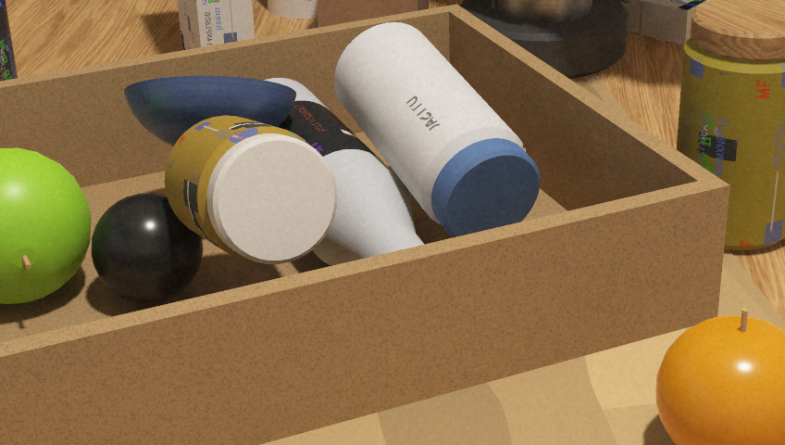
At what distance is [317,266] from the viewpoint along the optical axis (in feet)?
2.475

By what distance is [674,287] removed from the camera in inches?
26.80

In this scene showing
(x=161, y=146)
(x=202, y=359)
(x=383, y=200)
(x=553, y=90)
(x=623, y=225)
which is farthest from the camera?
(x=161, y=146)

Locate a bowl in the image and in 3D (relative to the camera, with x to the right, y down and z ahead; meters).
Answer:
[205, 101], at (-0.096, -0.062, 0.722)

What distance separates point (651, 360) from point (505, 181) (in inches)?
4.41

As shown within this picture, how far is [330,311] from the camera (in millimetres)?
604

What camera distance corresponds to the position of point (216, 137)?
0.649 metres

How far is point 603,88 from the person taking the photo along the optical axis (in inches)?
38.38

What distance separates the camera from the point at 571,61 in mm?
982

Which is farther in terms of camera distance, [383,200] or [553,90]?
[553,90]

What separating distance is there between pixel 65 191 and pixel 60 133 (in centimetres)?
13.7

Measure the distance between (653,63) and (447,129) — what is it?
367 millimetres

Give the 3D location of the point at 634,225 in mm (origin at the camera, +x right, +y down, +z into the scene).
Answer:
(113, 2, 654)

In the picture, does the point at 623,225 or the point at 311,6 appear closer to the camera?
the point at 623,225

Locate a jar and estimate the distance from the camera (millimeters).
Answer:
(251, 189), 621 millimeters

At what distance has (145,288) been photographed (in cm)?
69.8

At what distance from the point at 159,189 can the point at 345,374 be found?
0.875ft

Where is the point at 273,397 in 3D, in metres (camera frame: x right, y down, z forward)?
(-0.052, 0.076, 0.611)

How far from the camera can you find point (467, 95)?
0.720 metres
